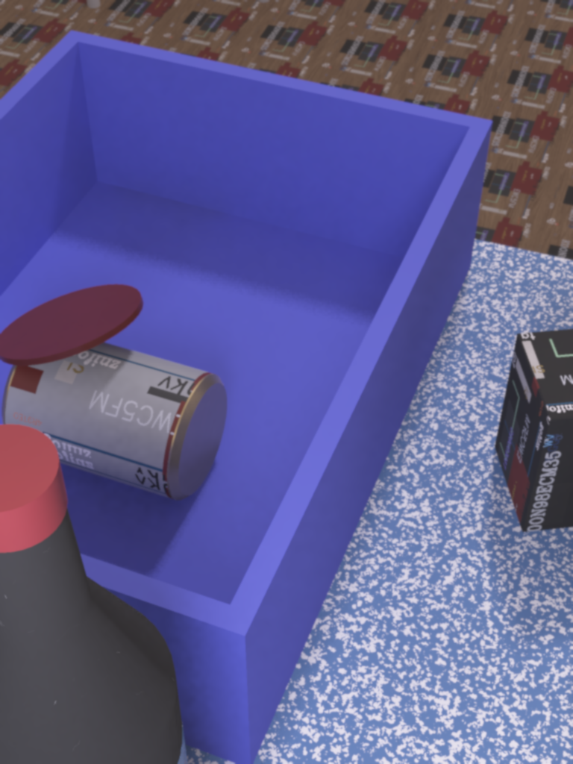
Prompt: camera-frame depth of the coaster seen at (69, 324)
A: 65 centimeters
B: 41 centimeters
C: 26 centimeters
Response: A

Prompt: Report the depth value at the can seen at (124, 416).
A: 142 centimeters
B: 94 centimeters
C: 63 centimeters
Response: C

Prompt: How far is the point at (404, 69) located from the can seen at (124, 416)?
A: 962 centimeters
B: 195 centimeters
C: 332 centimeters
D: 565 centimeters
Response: B

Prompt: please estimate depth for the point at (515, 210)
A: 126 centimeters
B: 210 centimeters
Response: B

